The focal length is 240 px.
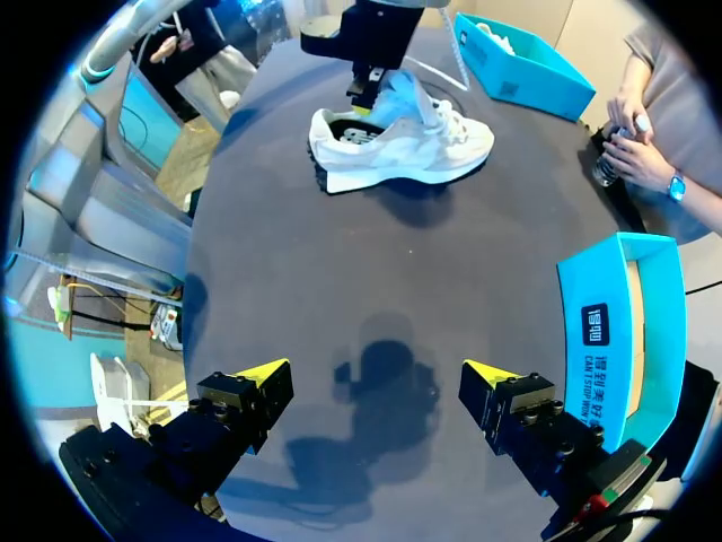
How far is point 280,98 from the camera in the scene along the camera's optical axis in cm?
42.0

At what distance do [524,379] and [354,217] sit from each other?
0.991 ft

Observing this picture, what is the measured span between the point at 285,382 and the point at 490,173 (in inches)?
16.03

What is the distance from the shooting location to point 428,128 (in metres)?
0.252

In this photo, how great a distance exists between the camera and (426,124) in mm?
246

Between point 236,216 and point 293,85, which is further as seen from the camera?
point 293,85

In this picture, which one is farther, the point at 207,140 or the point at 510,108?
the point at 207,140

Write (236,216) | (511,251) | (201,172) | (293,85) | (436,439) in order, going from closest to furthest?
(436,439)
(511,251)
(236,216)
(293,85)
(201,172)

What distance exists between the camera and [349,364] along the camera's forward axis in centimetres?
29.3

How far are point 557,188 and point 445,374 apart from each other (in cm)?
39.6

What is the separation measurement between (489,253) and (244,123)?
1.918 feet

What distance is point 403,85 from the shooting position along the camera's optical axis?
0.231m

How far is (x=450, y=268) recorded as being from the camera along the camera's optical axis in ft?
1.024

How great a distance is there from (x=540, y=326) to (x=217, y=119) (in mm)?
1729

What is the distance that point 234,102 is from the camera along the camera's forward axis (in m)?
1.256

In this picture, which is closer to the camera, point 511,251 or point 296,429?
point 296,429

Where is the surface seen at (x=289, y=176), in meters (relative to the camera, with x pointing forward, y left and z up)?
(0.359, 0.149, 0.172)

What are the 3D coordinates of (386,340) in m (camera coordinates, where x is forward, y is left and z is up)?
(0.297, -0.012, -0.080)

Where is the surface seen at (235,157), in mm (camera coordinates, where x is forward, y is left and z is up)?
(383, 294, 250)

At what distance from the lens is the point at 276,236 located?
0.336 m

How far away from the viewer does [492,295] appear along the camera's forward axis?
301 millimetres

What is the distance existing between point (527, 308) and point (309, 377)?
1.055ft

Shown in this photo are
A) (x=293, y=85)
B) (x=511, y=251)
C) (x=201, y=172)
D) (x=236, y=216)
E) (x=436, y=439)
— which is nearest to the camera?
(x=436, y=439)
